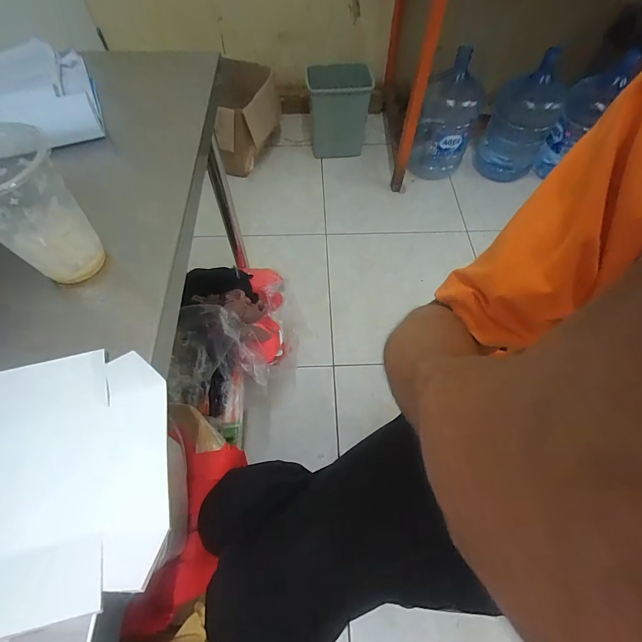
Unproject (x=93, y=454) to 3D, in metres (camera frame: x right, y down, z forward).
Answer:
(-0.172, 0.101, 0.272)

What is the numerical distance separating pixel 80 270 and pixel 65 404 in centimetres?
14.9

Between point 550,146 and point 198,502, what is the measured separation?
200.2 cm

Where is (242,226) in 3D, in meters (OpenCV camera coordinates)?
(-0.350, -0.422, 1.595)

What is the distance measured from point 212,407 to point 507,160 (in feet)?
5.728

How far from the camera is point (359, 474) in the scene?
1.405 ft

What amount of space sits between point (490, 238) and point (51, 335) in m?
1.647

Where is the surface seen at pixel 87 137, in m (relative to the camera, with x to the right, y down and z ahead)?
(-0.327, -0.257, 0.502)

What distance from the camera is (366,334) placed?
4.266 feet

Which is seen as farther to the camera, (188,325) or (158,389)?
(188,325)

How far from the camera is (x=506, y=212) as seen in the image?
178.1 centimetres

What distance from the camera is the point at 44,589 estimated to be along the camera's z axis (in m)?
0.225

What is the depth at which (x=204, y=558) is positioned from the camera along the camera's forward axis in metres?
0.470

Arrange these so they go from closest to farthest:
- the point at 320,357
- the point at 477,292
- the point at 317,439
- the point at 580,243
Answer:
1. the point at 580,243
2. the point at 477,292
3. the point at 317,439
4. the point at 320,357

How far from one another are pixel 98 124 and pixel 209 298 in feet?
1.361

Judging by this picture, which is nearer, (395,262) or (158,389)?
(158,389)

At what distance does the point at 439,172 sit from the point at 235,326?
4.837 feet

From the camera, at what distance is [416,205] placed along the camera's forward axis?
5.806 feet

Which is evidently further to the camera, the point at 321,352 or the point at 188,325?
the point at 321,352

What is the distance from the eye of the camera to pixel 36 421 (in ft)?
0.916

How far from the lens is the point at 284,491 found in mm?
427

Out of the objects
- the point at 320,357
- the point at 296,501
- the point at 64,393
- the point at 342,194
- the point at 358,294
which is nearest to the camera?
the point at 64,393

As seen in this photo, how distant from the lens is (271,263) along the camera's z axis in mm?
1674
